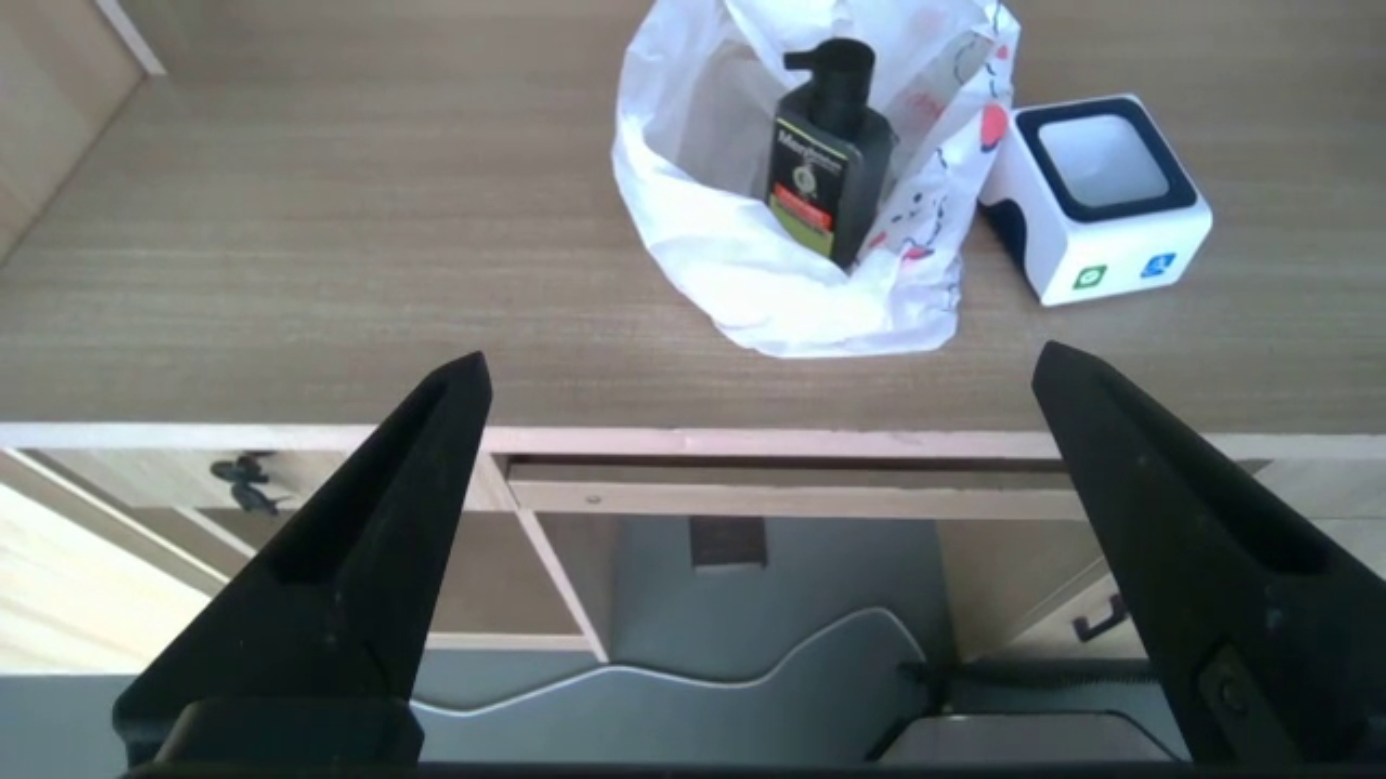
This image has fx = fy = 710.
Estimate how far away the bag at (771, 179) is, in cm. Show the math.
Real size ≈ 21.2 cm
Edge pixels: (616, 179), (986, 179)
Size in pixels = 986 - 616 = 370 px
Distance from the camera = focal length × real size / size in pixels = 710 × 21.2 / 370 = 40.7 cm
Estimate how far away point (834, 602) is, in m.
1.021
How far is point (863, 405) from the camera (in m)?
0.390
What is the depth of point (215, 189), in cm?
48.3
